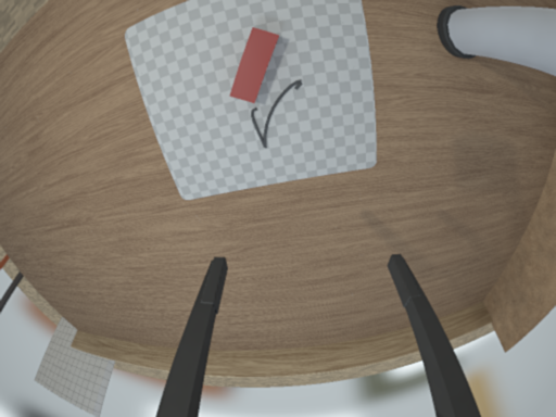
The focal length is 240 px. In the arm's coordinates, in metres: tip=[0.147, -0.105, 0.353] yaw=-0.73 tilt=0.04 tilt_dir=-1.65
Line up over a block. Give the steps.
Block: pixel (253, 64)
Spot straight below the gripper: (287, 126)
Error right in the image ≈ -0.043 m
Error up in the image ≈ 0.093 m
Image right, in the arm's axes = (cos(yaw), sin(yaw)) = (cos(-0.73), sin(-0.73)) = (0.745, -0.667)
Image up, in the arm's axes = (-sin(yaw), cos(yaw)) = (0.667, 0.745)
Move = error right * image right + error up * image up = -0.043 * (0.745, -0.667) + 0.093 * (0.667, 0.745) = (0.030, 0.098) m
Target = tip + move = (0.147, -0.105) + (0.030, 0.098) = (0.177, -0.007) m
Length of the move = sqrt(0.030^2 + 0.098^2) = 0.102 m
Lined up before moving (within 0.02 m)? 0.102 >= 0.02, so no
